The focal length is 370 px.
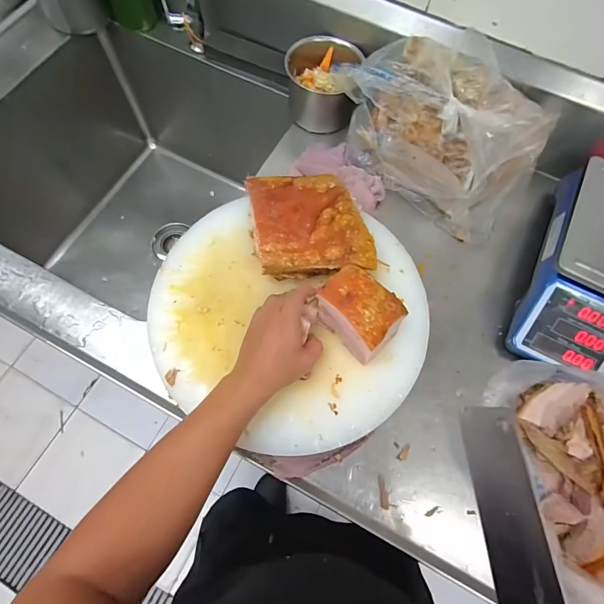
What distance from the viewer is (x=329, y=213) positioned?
1.540ft

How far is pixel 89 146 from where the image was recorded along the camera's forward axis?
1058 millimetres

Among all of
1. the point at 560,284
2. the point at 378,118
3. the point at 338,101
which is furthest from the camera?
the point at 338,101

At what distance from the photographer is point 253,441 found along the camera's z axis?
1.343 feet

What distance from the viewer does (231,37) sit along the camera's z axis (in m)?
0.751

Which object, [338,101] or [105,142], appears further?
[105,142]

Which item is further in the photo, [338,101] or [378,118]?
[338,101]

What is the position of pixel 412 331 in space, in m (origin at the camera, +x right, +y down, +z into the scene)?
(0.140, 0.038, 0.467)

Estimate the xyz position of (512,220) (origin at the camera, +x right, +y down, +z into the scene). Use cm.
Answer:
(39.4, -15.3, 68.6)

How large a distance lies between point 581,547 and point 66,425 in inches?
59.29

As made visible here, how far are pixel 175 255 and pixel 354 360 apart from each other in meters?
0.275

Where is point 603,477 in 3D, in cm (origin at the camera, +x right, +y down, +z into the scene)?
(34.1, 19.8, 41.4)

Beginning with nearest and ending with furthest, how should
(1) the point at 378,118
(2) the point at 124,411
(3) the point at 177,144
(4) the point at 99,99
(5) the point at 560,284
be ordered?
(5) the point at 560,284 < (1) the point at 378,118 < (4) the point at 99,99 < (3) the point at 177,144 < (2) the point at 124,411

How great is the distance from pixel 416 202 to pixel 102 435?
4.344 ft

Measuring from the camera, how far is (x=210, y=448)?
346mm

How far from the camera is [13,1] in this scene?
2.557 feet

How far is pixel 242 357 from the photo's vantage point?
0.405 metres

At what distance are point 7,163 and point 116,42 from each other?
387 mm

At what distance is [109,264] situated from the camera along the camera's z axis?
0.994m

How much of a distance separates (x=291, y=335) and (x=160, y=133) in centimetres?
99.3

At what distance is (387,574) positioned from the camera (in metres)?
0.537

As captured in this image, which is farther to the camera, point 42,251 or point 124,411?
point 124,411

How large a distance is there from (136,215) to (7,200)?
0.307 m
